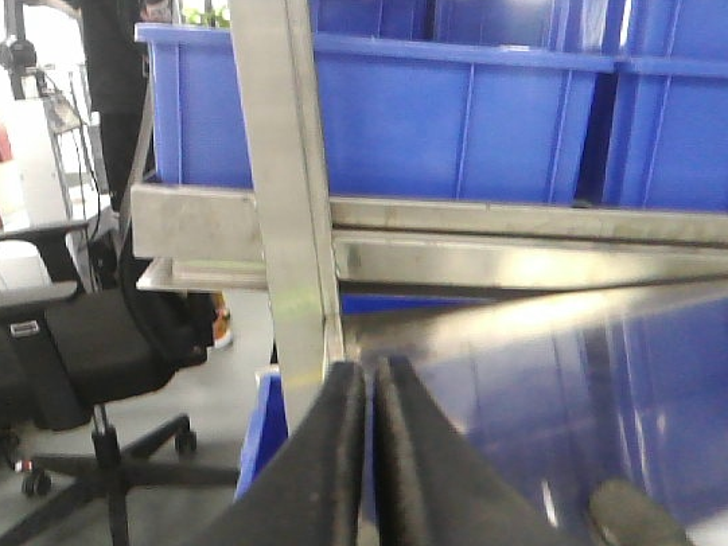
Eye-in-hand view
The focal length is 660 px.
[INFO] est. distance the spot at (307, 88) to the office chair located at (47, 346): 79.6 cm
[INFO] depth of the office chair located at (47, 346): 113.5 cm
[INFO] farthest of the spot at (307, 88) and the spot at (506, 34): the spot at (506, 34)
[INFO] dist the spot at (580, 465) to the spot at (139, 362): 100.8 cm
